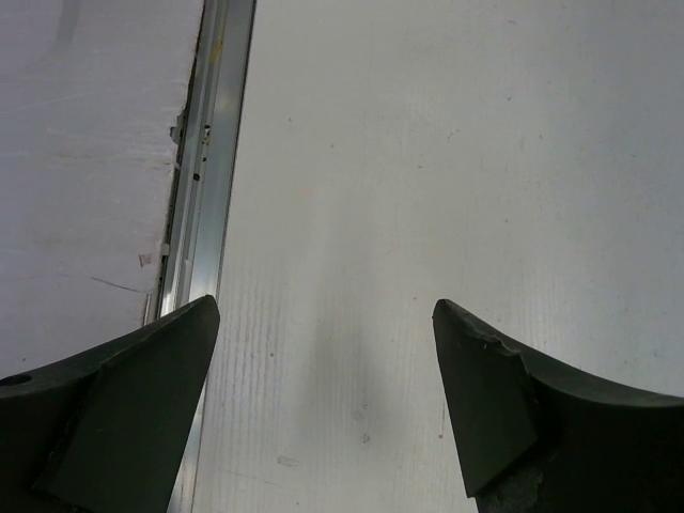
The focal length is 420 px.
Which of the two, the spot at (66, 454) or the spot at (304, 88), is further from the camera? The spot at (304, 88)
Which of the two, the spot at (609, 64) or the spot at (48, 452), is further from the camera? The spot at (609, 64)
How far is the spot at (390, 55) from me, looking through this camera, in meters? About 0.320 metres
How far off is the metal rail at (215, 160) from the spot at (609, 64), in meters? About 0.310 metres
